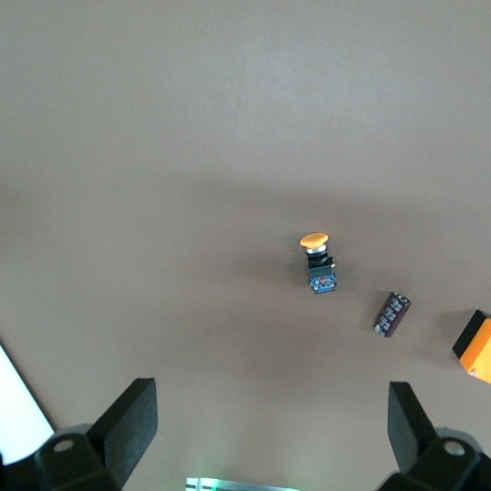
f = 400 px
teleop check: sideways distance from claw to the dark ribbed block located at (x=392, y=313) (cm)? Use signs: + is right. +14.4
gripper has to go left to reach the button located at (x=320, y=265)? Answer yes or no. No
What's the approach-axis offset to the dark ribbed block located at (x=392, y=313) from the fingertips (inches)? 15.6
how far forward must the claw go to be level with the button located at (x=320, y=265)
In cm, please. 38.2
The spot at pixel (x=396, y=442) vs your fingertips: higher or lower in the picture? Lower
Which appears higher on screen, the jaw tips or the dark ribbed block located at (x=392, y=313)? The dark ribbed block located at (x=392, y=313)
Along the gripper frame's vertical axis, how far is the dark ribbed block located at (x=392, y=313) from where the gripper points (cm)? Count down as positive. +8.2
